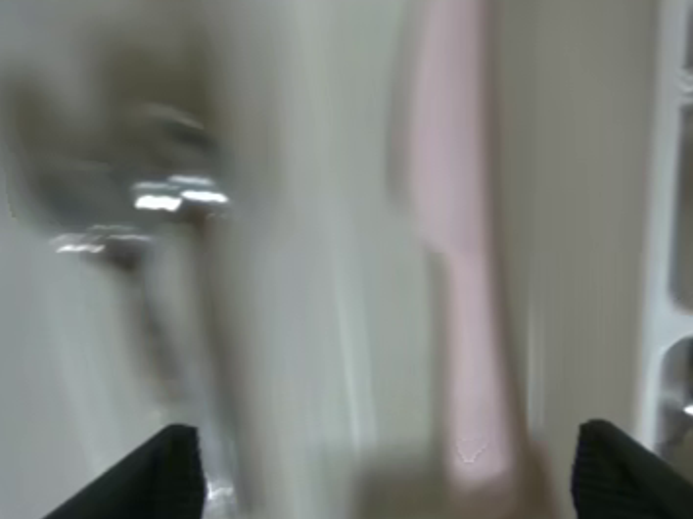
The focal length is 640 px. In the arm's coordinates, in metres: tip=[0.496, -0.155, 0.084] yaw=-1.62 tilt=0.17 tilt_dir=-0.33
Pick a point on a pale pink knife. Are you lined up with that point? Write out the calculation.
Pale pink knife: at (455, 230)
Where the gripper would land: (376, 262)
Gap right in the picture ≈ 0.022 m
Gap up in the picture ≈ 0.009 m
Picture right, in the arm's axes = (cos(yaw), sin(yaw)) = (cos(-1.62), sin(-1.62)) = (-0.049, -0.999)
Picture up, in the arm's axes = (-sin(yaw), cos(yaw)) = (0.999, -0.049)
Move = gap right * picture right + gap up * picture up = 0.022 * (-0.049, -0.999) + 0.009 * (0.999, -0.049) = (0.008, -0.022) m
Goal = tip + move = (0.496, -0.155) + (0.008, -0.022) = (0.504, -0.177) m
Distance to move = sqrt(0.008^2 + (-0.022)^2) = 0.023 m
Lined up (within 0.02 m)? 0.023 >= 0.02, so no
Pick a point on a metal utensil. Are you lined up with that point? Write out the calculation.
Metal utensil: at (138, 212)
Where the gripper would land: (376, 262)
Gap right in the picture ≈ -0.061 m
Gap up in the picture ≈ 0.017 m
Picture right, in the arm's axes = (cos(yaw), sin(yaw)) = (cos(-1.62), sin(-1.62)) = (-0.049, -0.999)
Picture up, in the arm's axes = (-sin(yaw), cos(yaw)) = (0.999, -0.049)
Move = gap right * picture right + gap up * picture up = -0.061 * (-0.049, -0.999) + 0.017 * (0.999, -0.049) = (0.020, 0.060) m
Goal = tip + move = (0.496, -0.155) + (0.020, 0.060) = (0.516, -0.095) m
Distance to move = sqrt(0.020^2 + 0.060^2) = 0.063 m
Lined up (within 0.02 m)? 0.063 >= 0.02, so no
